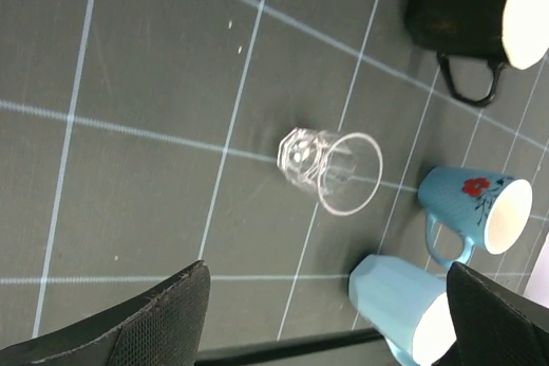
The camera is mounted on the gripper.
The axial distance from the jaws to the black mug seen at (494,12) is 23 cm.
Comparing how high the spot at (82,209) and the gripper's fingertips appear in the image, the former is higher.
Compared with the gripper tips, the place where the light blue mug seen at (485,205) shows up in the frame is higher.
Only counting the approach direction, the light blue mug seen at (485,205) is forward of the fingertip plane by 19 cm.
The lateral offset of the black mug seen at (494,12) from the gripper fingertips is 12 cm right.
